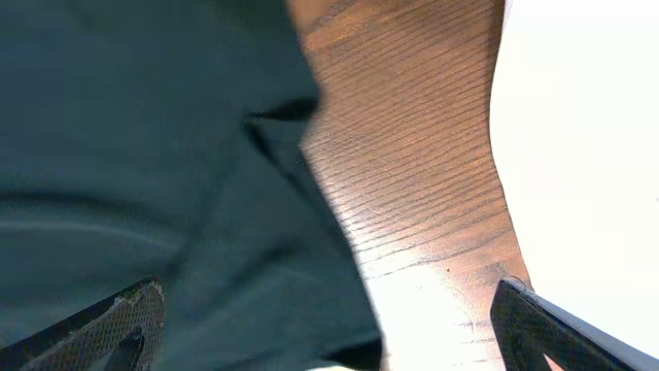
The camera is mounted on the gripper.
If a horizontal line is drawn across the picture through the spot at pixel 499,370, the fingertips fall above it.
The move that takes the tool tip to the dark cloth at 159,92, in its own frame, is 113 millimetres left, 35 millimetres up and 154 millimetres forward.
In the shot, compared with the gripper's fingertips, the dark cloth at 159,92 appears higher.
